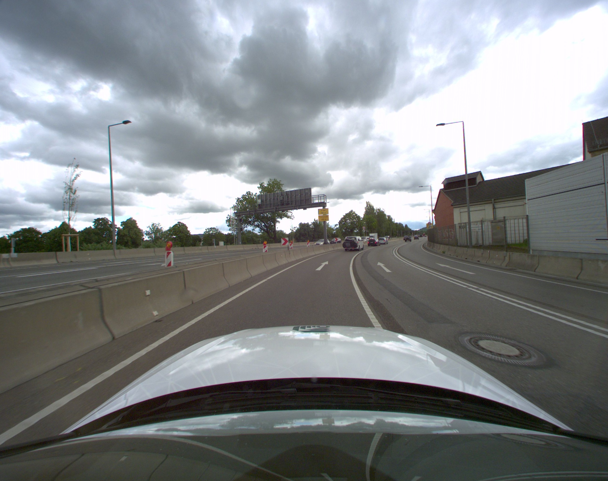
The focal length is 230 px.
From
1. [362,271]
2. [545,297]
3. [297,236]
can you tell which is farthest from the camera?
[297,236]

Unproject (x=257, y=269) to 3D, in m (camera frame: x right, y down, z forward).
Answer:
(-2.33, 1.36, 10.46)

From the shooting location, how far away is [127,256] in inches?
759

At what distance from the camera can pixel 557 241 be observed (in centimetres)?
1144

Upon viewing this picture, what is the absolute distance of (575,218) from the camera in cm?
1048

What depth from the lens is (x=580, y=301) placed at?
5.78 metres

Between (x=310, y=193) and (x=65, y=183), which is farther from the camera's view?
(x=310, y=193)

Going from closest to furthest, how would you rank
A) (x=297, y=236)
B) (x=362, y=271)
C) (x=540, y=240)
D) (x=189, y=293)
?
1. (x=189, y=293)
2. (x=362, y=271)
3. (x=540, y=240)
4. (x=297, y=236)

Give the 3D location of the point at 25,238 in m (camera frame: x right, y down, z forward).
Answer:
(-95.80, -0.09, 77.10)

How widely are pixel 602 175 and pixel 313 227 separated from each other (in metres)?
60.4

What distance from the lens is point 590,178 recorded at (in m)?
9.67

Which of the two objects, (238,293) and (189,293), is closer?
(189,293)

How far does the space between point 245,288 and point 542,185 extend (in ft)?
52.1

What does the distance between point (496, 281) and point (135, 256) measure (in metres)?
24.9

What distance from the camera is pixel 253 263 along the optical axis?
406 inches

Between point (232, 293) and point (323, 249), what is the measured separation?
802 inches

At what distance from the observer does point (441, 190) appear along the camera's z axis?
3510cm

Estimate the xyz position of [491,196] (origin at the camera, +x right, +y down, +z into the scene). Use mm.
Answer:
(20165, -4603, 25005)

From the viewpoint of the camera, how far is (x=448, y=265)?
13.9 meters

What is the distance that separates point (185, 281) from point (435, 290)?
706cm

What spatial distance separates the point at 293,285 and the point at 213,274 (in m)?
2.58

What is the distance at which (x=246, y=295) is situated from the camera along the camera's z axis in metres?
6.44
